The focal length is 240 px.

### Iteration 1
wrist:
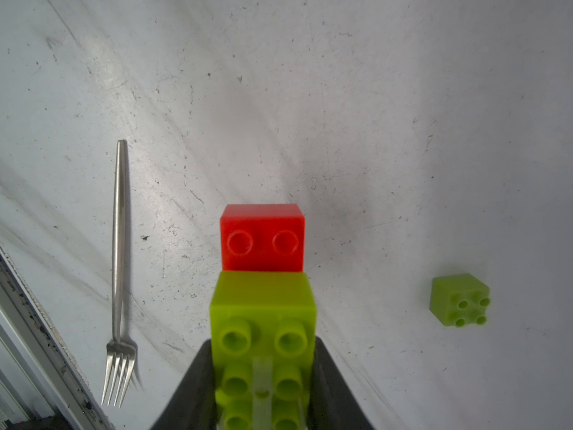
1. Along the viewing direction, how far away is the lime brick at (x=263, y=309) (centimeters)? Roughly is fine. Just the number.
8
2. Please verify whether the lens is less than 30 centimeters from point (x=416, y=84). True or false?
True.
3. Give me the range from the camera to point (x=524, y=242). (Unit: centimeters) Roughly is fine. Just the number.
22
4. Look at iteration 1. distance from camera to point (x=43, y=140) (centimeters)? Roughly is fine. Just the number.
15
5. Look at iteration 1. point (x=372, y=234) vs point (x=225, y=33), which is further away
point (x=372, y=234)

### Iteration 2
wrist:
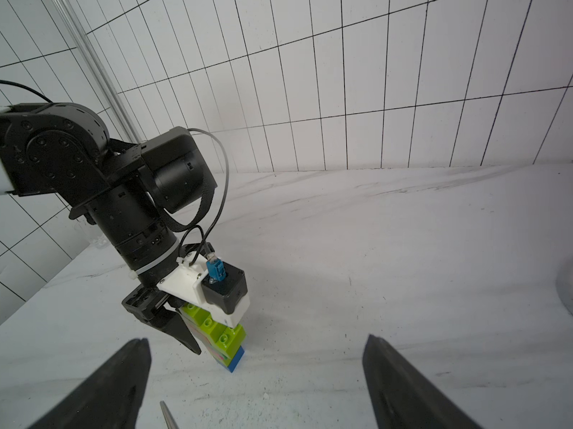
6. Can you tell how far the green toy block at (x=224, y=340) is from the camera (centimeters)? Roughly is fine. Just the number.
28
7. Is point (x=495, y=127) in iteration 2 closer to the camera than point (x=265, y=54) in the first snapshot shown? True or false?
False.
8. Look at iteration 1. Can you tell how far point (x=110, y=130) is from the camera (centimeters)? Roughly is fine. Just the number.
15
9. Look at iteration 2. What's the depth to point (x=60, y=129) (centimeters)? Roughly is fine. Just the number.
17
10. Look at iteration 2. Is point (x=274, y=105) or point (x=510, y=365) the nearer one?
point (x=510, y=365)
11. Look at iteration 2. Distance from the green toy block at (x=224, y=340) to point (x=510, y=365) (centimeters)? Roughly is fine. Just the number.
32
